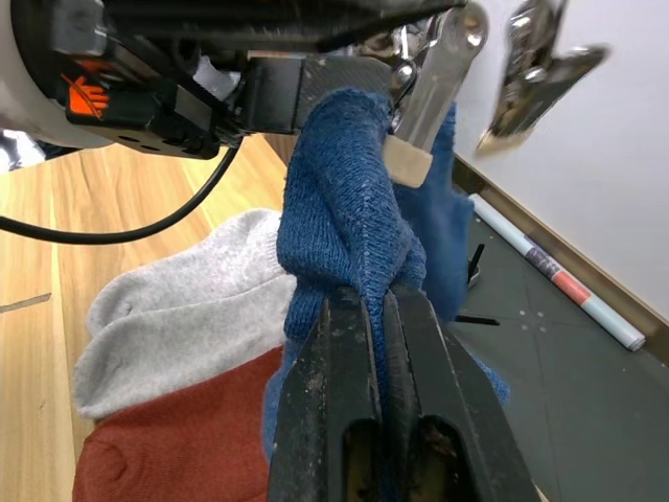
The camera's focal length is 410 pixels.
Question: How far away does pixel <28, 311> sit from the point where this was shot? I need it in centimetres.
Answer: 35.3 centimetres

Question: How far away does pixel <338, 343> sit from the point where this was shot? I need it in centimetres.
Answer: 6.9 centimetres

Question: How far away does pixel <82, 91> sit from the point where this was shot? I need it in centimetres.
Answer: 11.2 centimetres

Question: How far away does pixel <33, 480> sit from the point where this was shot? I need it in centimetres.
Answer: 26.3 centimetres

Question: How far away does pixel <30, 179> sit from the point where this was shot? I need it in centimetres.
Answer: 50.0 centimetres

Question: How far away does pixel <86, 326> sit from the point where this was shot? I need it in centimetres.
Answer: 32.7 centimetres

